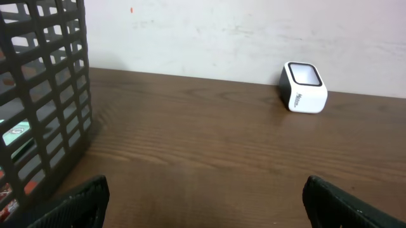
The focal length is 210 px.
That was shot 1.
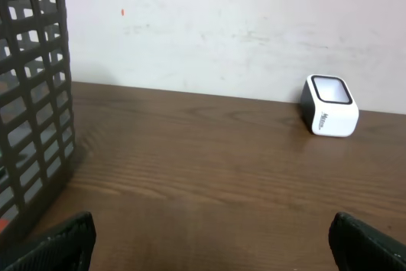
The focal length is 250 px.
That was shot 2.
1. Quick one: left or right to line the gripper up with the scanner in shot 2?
right
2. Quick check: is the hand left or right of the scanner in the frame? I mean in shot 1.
left
